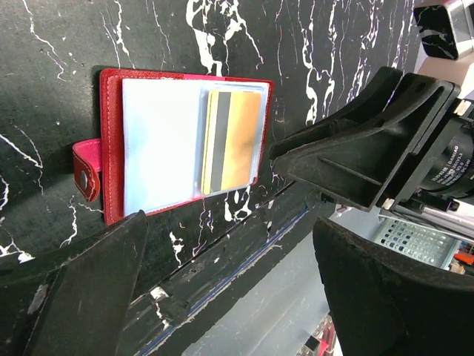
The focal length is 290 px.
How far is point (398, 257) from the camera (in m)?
0.087
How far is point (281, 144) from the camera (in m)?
0.245
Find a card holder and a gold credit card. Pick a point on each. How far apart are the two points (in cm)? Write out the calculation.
Card holder: pixel (106, 153), depth ≈ 17.9 cm
Gold credit card: pixel (232, 110), depth ≈ 23.6 cm
Offset in the image plane ≈ 8.8 cm
Depth offset = 23.6 - 17.9 = 5.7 cm
Straight-line distance = √(offset in the image plane² + depth offset²) = √(8.8² + 5.7²) = 10.5 cm
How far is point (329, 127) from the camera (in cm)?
23.9
